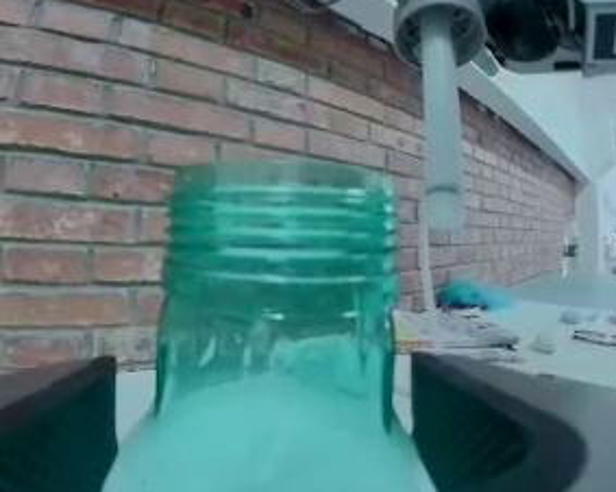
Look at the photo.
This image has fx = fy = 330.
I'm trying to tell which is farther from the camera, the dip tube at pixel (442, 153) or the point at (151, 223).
point at (151, 223)
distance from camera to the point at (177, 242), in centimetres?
8.8
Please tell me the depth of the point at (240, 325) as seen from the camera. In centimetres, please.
8.3
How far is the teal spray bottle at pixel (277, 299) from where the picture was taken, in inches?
3.3
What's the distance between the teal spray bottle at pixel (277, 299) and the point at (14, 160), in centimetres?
44.8
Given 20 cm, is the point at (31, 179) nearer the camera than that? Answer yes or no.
No.
